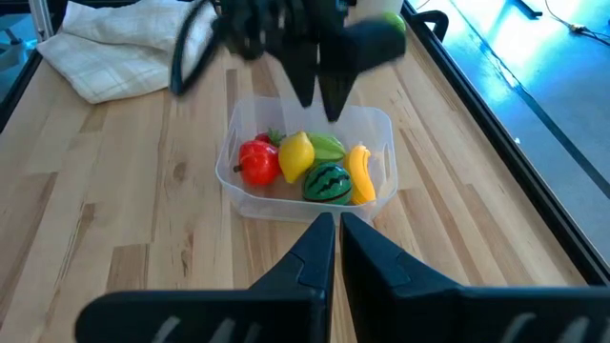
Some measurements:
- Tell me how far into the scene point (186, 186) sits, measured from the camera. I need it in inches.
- Roughly 16.1 inches.
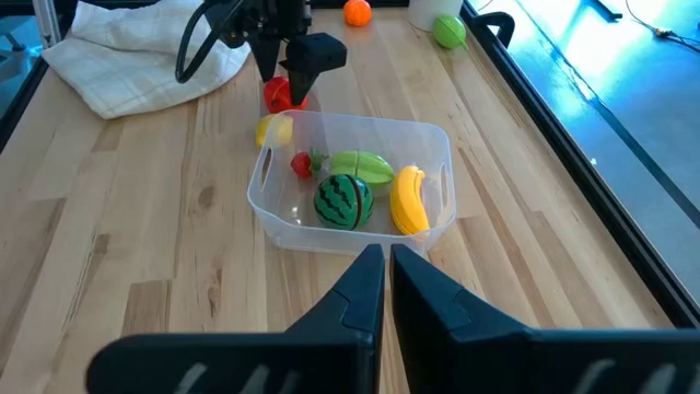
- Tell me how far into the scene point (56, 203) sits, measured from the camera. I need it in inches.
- Roughly 15.8 inches.
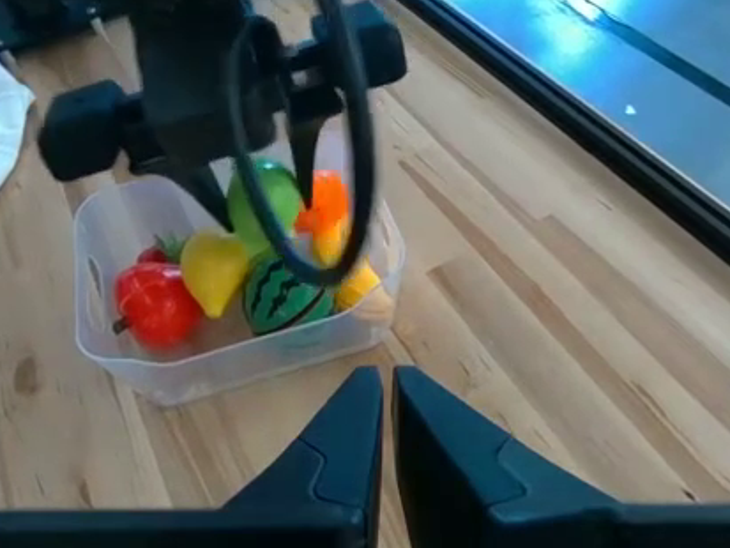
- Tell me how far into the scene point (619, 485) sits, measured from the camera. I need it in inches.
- Roughly 13.0 inches.
